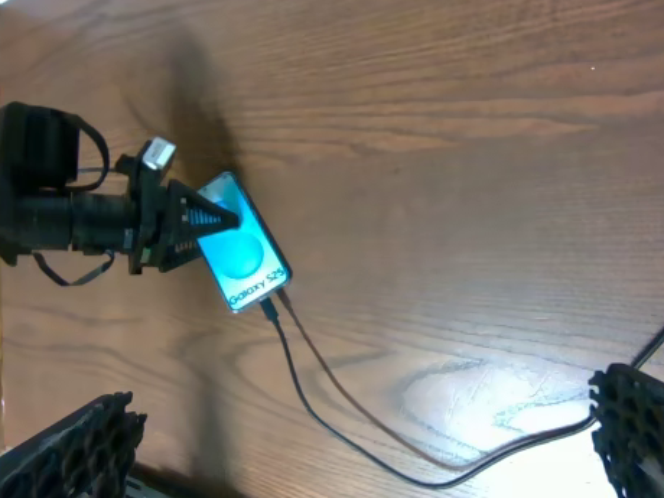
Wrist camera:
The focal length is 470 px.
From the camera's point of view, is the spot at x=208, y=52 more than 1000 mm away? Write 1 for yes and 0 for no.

0

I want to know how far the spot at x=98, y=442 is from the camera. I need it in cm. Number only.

8.9

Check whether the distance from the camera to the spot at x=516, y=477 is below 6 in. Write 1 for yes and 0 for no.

0

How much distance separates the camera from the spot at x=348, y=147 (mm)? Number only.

448

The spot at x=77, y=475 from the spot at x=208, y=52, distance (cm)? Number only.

55.1

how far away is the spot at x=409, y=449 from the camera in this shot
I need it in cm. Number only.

41.9

